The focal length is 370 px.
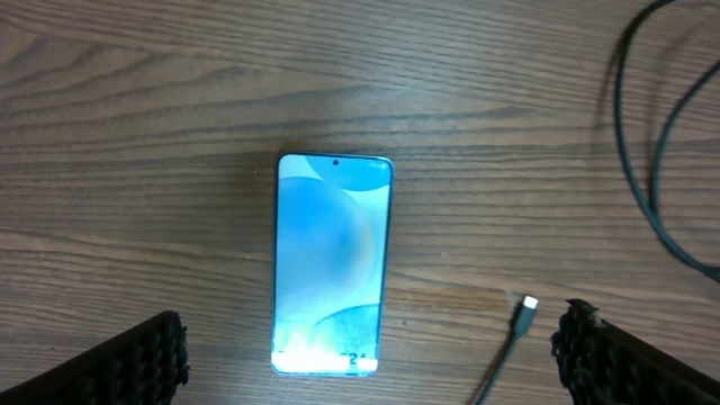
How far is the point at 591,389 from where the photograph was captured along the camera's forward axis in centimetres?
8.2

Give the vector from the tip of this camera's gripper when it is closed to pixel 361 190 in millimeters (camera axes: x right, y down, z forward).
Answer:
(1, -42, 144)

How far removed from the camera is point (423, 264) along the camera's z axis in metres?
0.261

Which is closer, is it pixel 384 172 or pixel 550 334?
pixel 384 172

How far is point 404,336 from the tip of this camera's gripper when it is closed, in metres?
0.190

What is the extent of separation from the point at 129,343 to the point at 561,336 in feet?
0.329

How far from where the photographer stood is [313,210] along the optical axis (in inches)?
9.42

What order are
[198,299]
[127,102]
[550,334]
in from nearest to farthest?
[127,102]
[198,299]
[550,334]

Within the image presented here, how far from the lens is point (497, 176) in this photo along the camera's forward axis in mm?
253

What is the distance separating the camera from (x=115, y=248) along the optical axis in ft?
0.792

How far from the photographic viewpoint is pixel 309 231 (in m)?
0.242

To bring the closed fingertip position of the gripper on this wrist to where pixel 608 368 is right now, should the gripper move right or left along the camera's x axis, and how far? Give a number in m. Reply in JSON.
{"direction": "right", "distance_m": 0.053}

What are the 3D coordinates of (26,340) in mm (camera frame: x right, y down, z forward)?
(-230, 94, 249)

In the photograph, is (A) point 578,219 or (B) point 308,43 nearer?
(B) point 308,43

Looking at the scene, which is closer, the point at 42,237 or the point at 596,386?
the point at 596,386

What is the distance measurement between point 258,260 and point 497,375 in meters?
0.201

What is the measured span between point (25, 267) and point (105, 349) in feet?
0.797

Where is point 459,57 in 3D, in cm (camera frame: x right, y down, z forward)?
(6.4, -9.4, 23.6)

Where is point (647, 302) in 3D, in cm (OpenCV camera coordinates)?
(22.3, 7.7, 28.1)

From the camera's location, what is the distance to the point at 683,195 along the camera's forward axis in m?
0.266

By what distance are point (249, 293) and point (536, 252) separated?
0.682 feet

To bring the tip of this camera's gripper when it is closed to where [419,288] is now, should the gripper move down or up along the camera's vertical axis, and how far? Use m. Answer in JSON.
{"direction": "down", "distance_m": 0.028}

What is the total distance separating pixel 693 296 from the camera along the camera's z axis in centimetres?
28.4

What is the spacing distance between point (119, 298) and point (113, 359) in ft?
0.720

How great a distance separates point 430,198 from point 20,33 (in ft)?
0.884

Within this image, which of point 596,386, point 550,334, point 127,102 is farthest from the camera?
point 550,334

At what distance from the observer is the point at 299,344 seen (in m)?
0.256
